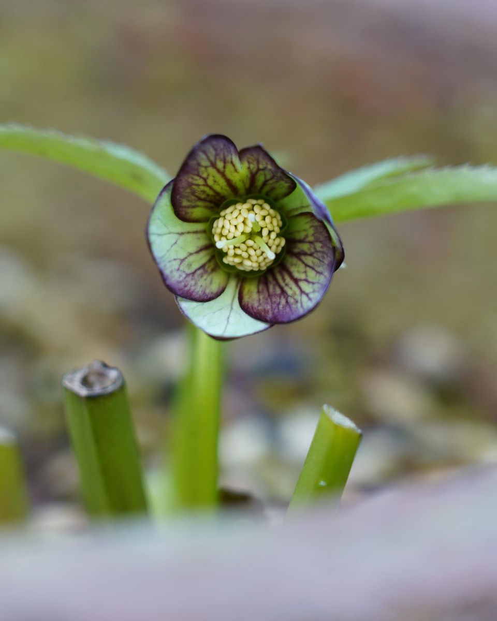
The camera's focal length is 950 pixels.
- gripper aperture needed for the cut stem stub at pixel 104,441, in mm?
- 15 millimeters
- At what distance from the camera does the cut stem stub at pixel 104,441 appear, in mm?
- 232 millimeters
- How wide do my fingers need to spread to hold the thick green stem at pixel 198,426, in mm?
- 12 millimeters
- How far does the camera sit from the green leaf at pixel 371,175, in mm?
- 260 millimeters
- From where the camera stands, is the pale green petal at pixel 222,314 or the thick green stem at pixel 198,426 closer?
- The pale green petal
